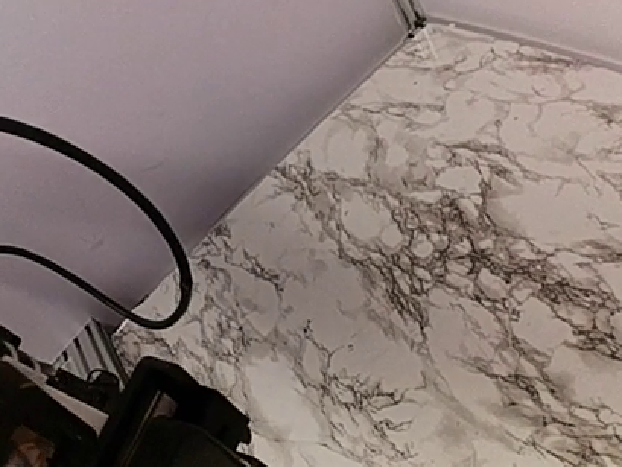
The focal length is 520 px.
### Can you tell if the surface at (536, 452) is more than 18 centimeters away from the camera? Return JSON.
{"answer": true}

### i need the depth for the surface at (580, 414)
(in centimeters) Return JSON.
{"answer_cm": 37.3}

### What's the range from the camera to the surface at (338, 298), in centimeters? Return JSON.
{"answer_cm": 56.6}

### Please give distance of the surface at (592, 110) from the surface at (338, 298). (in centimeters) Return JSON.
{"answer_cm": 37.0}

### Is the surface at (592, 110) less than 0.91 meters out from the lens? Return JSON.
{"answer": true}

